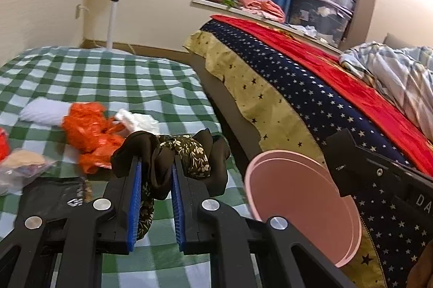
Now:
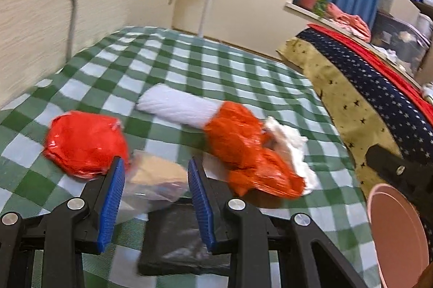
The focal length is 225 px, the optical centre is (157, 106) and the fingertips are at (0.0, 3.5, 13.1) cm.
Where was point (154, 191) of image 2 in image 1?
[17, 171]
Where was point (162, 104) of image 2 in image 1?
[37, 112]
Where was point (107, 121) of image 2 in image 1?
out of view
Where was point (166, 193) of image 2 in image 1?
[26, 173]
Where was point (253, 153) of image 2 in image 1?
[92, 139]
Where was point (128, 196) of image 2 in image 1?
out of view
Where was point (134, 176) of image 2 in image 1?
[3, 163]
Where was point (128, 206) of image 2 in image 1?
[0, 181]
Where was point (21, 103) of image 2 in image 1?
out of view
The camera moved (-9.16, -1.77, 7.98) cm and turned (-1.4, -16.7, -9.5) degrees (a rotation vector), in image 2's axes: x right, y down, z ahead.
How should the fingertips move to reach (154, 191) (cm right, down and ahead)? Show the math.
Match in image 1: (17, 171)
Lens distortion: too large to triangulate
Depth ≈ 15.0 cm
Right of the camera ≈ -0.2 cm
Down from the camera ≈ 6.0 cm
From the fingertips = (right, down, depth) − fingertips = (-0.2, 6.0, 15.0) − (0.0, 3.5, 13.1) = (-0.2, 2.5, 1.9) cm
Would the fingertips close on that exact spot? no
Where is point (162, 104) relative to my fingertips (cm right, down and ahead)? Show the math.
Match in image 1: (37, 112)
Lens distortion: too large to triangulate
Depth ≈ 26.5 cm
Right of the camera = (x − centre x) × depth ÷ focal length = (162 − 157) × 26.5 ÷ 225 = 0.6 cm
Down from the camera = (y − centre y) × depth ÷ focal length = (104 − 106) × 26.5 ÷ 225 = -0.2 cm
From the fingertips = (right, down, depth) − fingertips = (0.6, -0.2, 26.5) − (0.0, 3.5, 13.1) = (0.6, -3.7, 13.4) cm
Would the fingertips close on that exact spot? no
